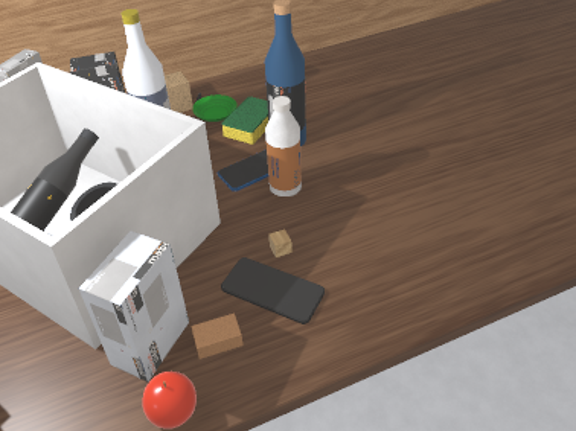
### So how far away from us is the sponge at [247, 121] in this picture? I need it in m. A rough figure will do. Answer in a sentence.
From where the picture was taken, the sponge at [247, 121] is about 1.18 metres away.

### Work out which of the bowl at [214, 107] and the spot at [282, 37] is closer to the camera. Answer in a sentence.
Comparing the bowl at [214, 107] with the spot at [282, 37], the nearer to the camera is the spot at [282, 37].

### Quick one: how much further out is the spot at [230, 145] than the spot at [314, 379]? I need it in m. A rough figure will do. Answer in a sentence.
Behind the spot at [314, 379], at a greater camera distance, sits the spot at [230, 145], by 0.38 metres.

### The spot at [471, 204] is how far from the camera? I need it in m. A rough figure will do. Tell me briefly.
The spot at [471, 204] sits 1.03 metres from the camera.

